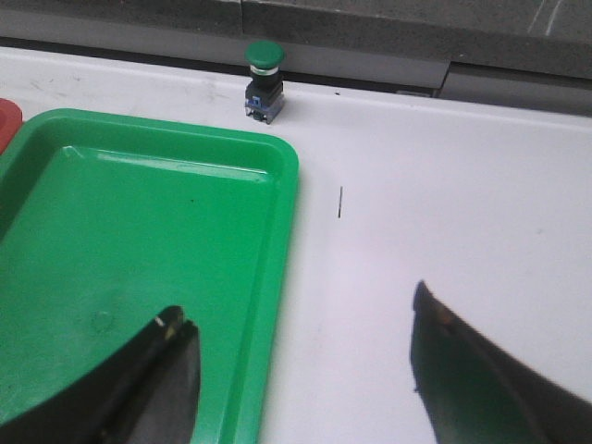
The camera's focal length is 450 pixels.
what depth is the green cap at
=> 44.0 cm
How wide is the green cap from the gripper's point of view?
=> 3.7 cm
